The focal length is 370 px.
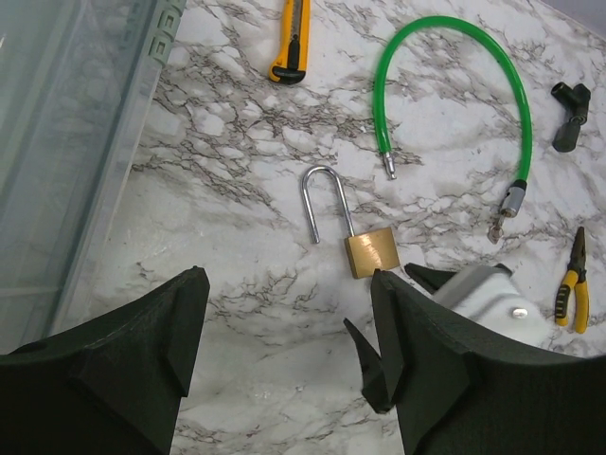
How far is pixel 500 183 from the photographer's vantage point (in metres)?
0.513

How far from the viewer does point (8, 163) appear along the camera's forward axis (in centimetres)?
13.3

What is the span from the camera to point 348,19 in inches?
17.19

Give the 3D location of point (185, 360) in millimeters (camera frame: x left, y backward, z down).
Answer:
(40, -121, 42)

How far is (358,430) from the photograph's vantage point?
385 millimetres

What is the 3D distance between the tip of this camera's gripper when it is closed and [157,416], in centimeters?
6.7

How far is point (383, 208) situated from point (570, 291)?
0.330m

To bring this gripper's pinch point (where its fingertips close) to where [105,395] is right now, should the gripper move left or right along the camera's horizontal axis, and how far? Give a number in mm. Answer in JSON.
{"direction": "left", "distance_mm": 33}

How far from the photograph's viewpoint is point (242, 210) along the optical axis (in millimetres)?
360

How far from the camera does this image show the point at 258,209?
36.6 cm

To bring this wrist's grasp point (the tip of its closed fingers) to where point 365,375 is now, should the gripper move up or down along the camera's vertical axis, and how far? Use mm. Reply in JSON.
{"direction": "down", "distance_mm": 80}

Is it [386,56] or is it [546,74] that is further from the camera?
[546,74]

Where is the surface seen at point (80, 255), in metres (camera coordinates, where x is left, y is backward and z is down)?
(0.124, -0.203, 0.013)

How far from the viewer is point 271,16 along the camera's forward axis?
39.5 centimetres

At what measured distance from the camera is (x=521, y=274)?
512 millimetres

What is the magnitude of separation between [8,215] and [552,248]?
628 mm

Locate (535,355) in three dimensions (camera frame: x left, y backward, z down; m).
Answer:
(-0.041, -0.065, 0.022)

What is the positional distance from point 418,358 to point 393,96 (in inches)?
16.49

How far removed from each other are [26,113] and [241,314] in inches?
9.74

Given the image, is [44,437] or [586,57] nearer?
[44,437]

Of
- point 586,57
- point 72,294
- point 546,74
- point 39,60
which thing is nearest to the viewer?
point 39,60

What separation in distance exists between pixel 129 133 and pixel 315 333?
25.3 cm

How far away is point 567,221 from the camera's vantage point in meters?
0.568

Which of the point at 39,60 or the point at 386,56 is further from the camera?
the point at 386,56

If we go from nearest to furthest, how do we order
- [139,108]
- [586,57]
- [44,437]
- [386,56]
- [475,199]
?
[44,437] → [139,108] → [386,56] → [475,199] → [586,57]

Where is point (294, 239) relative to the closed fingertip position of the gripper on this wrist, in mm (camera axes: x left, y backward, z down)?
(5, -229, -11)

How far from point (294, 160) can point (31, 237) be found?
265 mm
